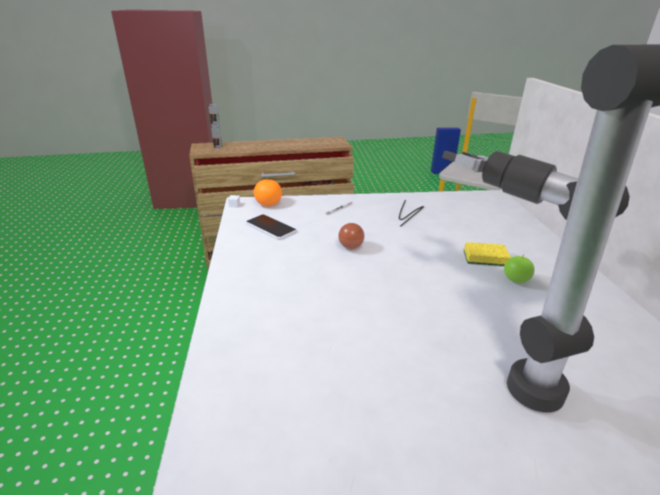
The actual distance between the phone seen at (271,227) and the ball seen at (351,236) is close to 0.24m.
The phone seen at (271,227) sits 1.15m from the camera.
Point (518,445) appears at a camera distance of 0.60m.
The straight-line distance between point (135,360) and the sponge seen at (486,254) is 1.46m.
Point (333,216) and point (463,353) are 0.59m apart.
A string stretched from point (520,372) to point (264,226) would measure 0.72m.
